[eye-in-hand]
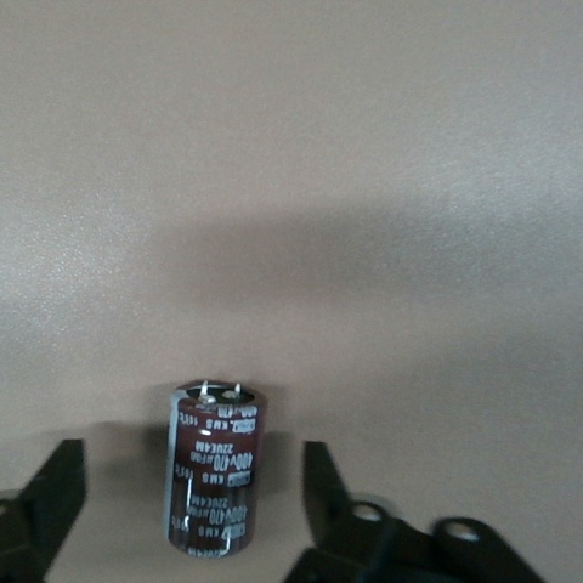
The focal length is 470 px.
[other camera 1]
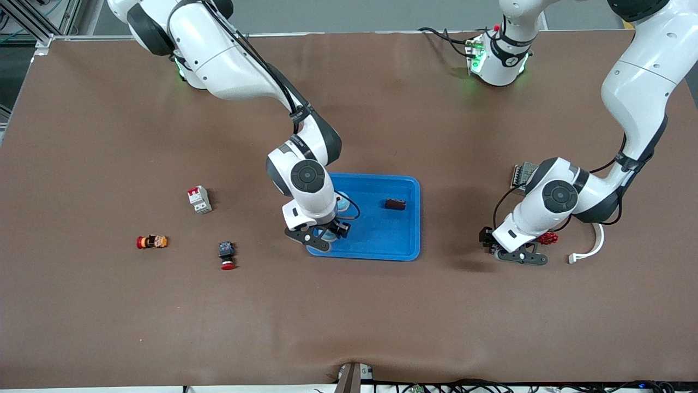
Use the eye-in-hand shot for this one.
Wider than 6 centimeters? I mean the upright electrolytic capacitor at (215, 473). No.
